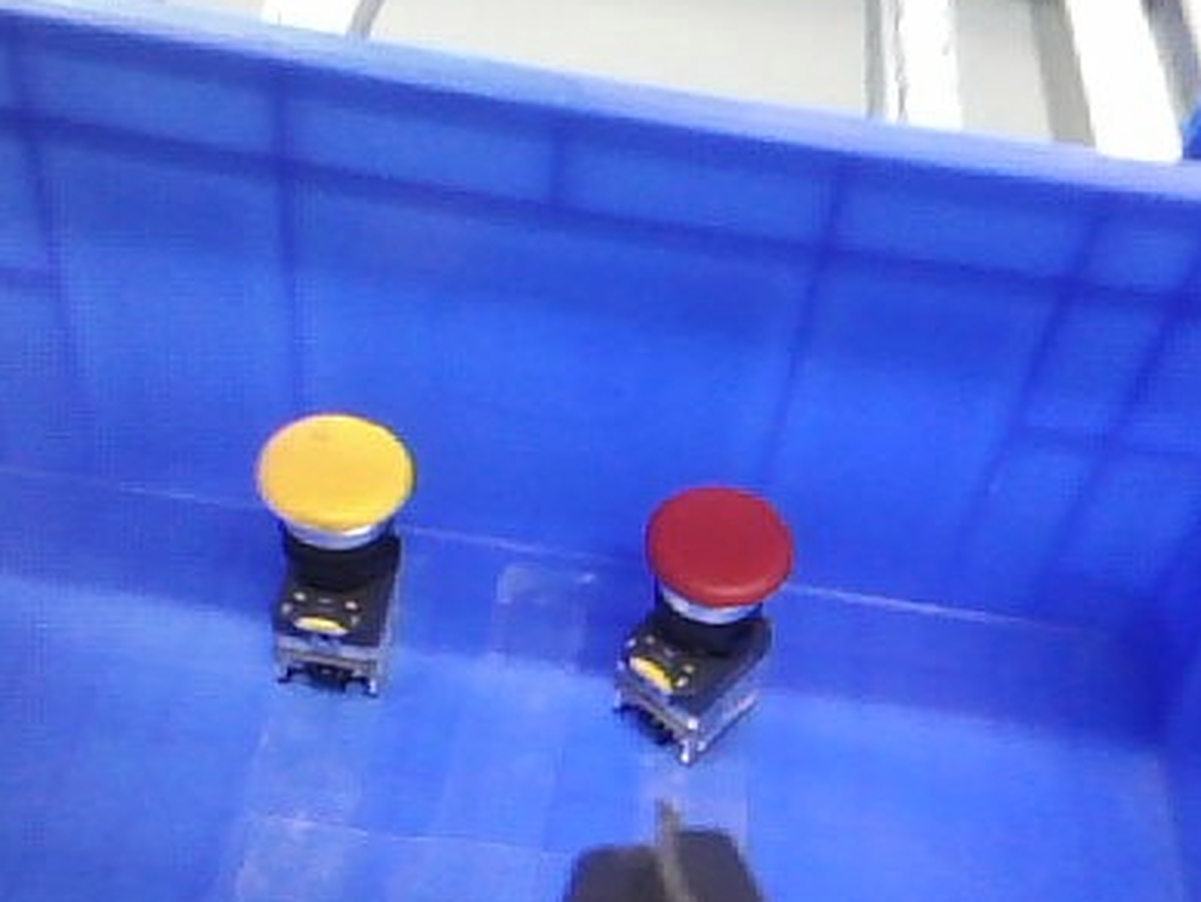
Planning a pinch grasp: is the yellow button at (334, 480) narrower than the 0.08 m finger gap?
yes

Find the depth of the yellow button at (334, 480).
Roughly 38.4 cm from the viewpoint.

